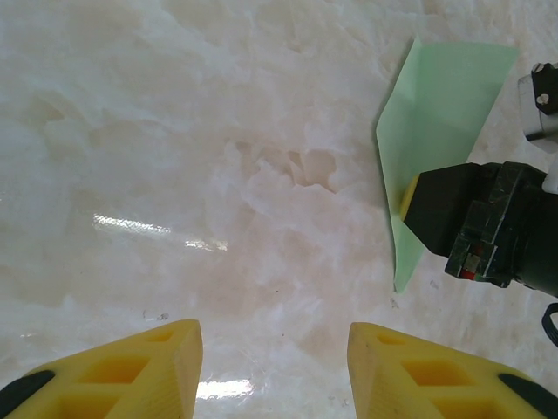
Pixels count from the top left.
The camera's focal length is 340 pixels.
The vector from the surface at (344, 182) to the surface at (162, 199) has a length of 12.6 centimeters.
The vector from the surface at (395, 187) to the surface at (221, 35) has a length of 16.7 centimeters.
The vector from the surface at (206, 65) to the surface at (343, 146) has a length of 10.6 centimeters.
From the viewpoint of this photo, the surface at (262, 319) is 20.7 centimeters away.
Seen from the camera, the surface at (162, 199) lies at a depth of 17.5 centimeters.
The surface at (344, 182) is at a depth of 24.1 centimeters.
